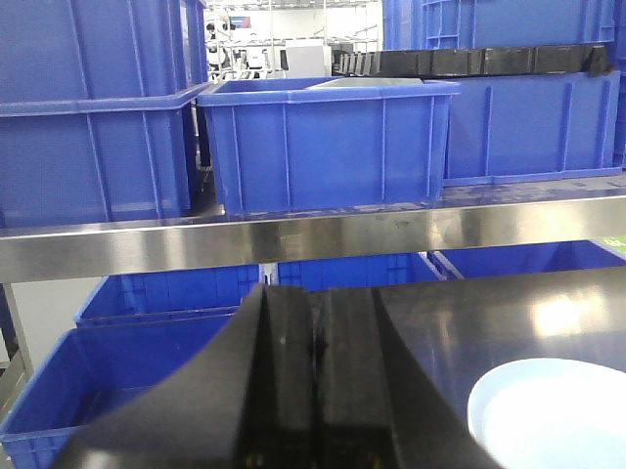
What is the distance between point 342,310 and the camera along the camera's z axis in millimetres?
102

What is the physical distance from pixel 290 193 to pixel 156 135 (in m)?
0.190

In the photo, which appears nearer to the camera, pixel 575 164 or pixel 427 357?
pixel 427 357

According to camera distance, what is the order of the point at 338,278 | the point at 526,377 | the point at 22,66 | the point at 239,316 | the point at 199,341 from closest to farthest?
the point at 239,316 → the point at 526,377 → the point at 22,66 → the point at 199,341 → the point at 338,278

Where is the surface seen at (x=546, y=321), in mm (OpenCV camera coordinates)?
(278, 123, 553)

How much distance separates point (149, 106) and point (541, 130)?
23.76 inches

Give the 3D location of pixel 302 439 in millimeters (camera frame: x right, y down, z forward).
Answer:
(0, 35, 76)

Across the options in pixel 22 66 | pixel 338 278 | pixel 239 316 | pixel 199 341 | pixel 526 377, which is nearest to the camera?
pixel 239 316

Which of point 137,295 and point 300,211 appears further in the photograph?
point 137,295

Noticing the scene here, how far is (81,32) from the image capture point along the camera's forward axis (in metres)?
0.575

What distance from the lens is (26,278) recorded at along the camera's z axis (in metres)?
0.605

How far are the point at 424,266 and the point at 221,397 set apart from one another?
1313 mm

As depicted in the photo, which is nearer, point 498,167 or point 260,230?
point 260,230

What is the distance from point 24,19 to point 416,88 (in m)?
0.479

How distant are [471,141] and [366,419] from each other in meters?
0.764

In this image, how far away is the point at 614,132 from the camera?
32.21 inches

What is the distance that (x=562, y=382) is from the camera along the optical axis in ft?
1.443

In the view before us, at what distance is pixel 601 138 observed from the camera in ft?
2.613

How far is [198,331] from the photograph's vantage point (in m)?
1.108

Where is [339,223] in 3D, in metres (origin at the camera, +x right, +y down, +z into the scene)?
(0.051, 0.012, 0.625)

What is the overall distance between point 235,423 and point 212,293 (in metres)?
1.427

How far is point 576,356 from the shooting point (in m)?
0.490

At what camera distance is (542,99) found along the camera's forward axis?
0.770 m
